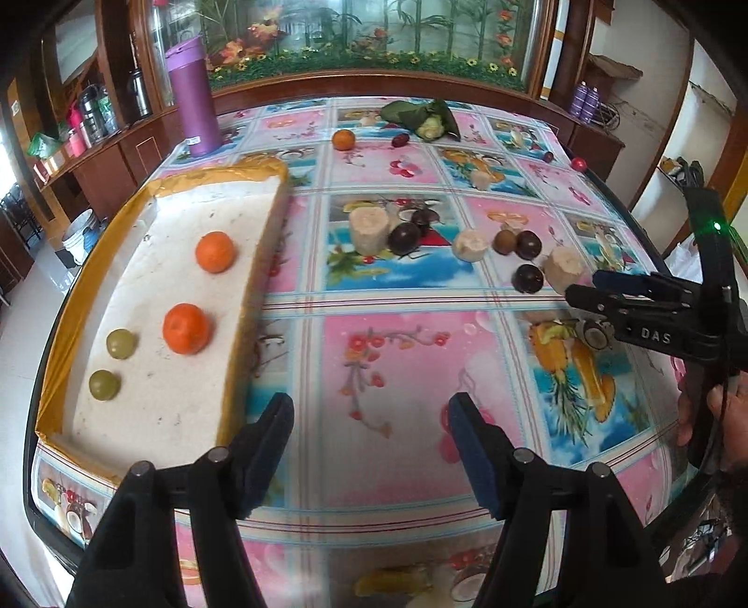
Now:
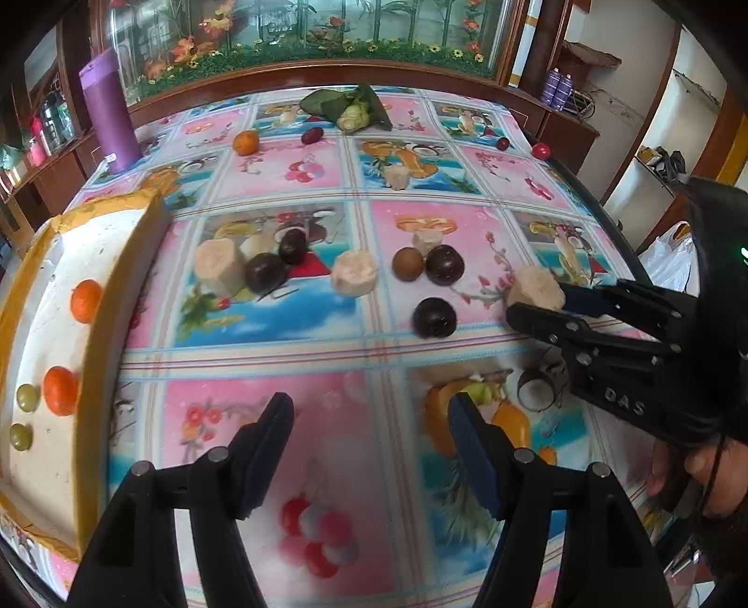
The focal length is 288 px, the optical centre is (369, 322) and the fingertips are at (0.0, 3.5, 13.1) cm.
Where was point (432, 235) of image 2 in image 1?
[516, 224]
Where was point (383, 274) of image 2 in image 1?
[486, 248]
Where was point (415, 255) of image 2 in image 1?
[511, 235]
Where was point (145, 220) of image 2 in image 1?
[282, 187]
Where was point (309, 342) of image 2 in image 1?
[446, 289]
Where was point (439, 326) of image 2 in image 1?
[533, 283]
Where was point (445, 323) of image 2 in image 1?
[538, 280]
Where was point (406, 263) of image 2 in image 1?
[506, 240]
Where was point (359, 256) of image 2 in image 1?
[473, 233]
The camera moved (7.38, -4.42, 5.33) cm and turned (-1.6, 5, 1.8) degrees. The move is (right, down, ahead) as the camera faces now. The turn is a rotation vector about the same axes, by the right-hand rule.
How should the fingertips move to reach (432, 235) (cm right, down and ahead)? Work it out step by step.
In image 1: (516, 224)
Lens distortion: too large to triangulate
Depth: about 20.0 cm
Right of the camera: about 4.6 cm
Down from the camera: about -6.3 cm
Offset = (right, down, depth) - fingertips = (4.6, -6.3, 20.0) - (0.0, 3.5, 13.1) = (4.6, -9.8, 6.9) cm
Would the fingertips close on that exact spot? no
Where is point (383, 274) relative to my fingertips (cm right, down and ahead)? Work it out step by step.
In image 1: (486, 248)
Lens distortion: too large to triangulate
Depth: about 19.4 cm
Right of the camera = (x - centre x) * depth / focal length = (383 - 369) * 19.4 / 288 = 0.9 cm
Down from the camera = (y - centre y) * depth / focal length = (274 - 322) * 19.4 / 288 = -3.2 cm
Offset = (right, down, depth) - fingertips = (0.9, -3.2, 19.4) - (0.0, 3.5, 13.1) = (0.9, -6.7, 6.3) cm
Would the fingertips close on that exact spot? no
